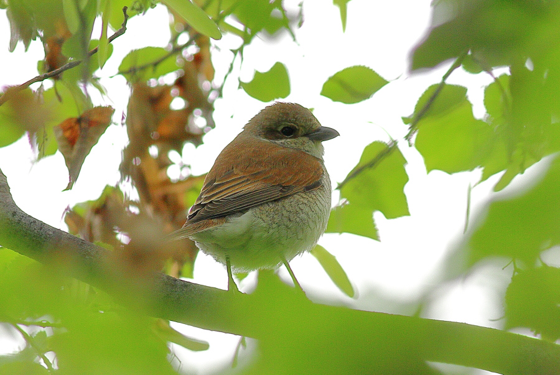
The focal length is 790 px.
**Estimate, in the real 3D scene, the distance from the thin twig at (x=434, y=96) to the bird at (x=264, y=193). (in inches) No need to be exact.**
Best guess: 6 in.

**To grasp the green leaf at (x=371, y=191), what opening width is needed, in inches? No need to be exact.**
Something like 2 in.

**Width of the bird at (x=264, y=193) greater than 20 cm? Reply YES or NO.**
NO

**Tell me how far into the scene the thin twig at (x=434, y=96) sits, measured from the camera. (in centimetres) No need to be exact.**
It's 36 cm away.

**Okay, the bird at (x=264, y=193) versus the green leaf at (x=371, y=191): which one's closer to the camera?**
That would be the green leaf.

